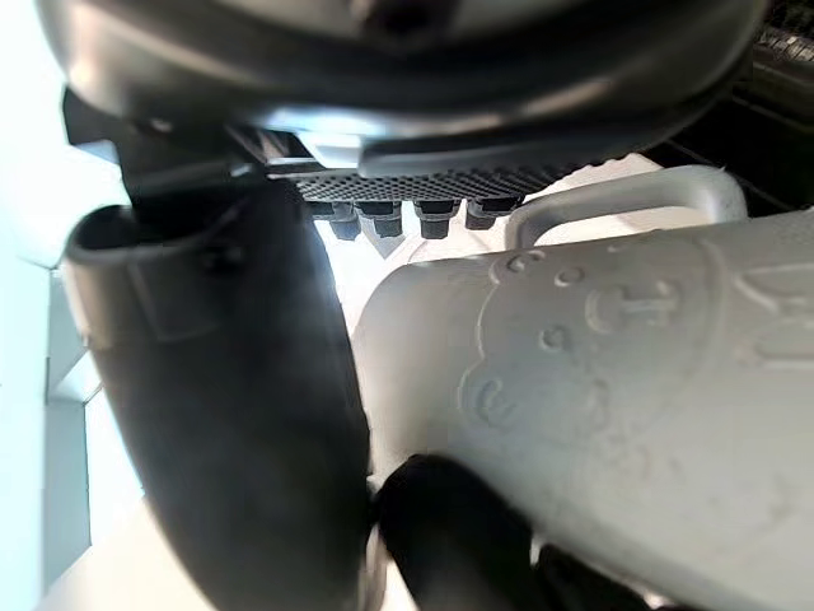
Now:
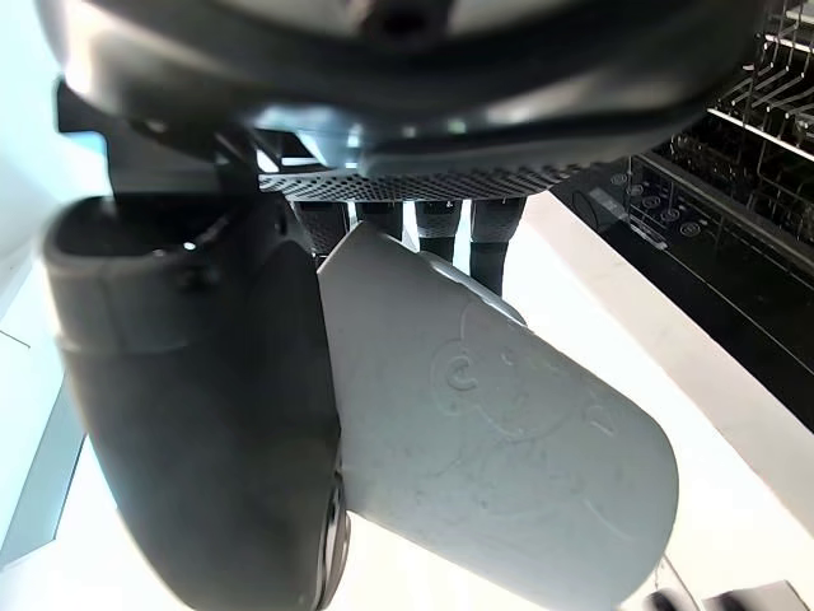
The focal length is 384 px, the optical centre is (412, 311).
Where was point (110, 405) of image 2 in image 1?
on the gripper
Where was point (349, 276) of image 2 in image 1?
moved
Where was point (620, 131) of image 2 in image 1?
on the gripper
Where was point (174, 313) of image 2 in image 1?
on the gripper
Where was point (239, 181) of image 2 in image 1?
on the gripper
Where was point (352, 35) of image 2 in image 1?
on the gripper
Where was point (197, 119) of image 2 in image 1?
on the gripper
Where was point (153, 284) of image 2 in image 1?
on the gripper
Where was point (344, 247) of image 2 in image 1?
moved
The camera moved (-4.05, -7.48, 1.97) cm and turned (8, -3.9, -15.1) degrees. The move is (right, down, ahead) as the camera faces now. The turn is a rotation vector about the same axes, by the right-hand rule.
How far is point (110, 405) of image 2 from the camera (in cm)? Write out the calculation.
In image 1: it moves with the camera, so can't triangulate
Depth: about 4.6 cm
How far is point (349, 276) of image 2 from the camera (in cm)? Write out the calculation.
In image 1: it moved, so can't triangulate
Depth: about 8.4 cm
